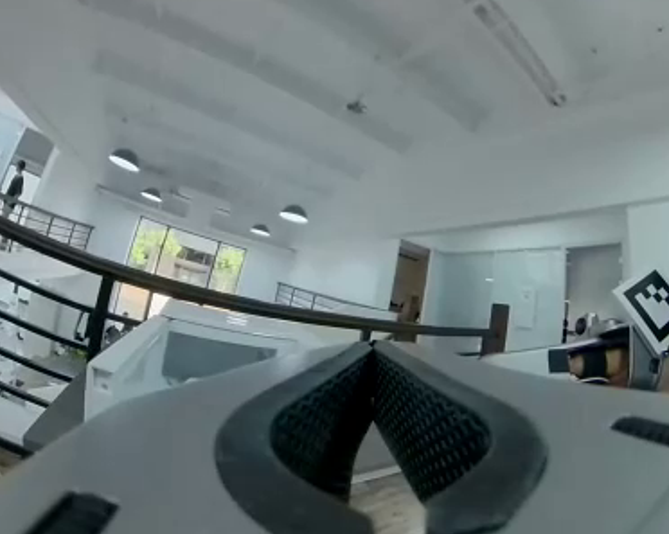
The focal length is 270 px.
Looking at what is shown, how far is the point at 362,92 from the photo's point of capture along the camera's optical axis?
10.463ft

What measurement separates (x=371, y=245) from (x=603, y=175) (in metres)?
3.89

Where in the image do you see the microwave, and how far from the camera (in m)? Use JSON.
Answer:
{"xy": [186, 353], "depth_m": 0.712}

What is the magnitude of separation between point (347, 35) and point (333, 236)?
13.455 ft

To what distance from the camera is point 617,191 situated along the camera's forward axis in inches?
68.74

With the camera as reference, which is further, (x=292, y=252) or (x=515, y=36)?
(x=292, y=252)

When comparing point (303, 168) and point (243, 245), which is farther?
point (243, 245)

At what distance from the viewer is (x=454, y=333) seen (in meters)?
2.31

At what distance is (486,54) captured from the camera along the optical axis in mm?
1979

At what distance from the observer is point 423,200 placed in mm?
3925

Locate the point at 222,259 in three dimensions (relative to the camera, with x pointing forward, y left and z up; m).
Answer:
(6.772, 2.802, 0.115)

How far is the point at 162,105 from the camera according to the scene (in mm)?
4005

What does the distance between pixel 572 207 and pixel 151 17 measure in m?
5.58

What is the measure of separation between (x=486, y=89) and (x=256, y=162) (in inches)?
182.97

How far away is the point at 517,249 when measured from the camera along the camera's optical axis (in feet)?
13.70

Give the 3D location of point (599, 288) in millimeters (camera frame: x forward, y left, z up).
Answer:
(3058, -3901, -552)

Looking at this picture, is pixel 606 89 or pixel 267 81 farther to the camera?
pixel 267 81

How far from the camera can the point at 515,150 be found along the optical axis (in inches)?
105.45
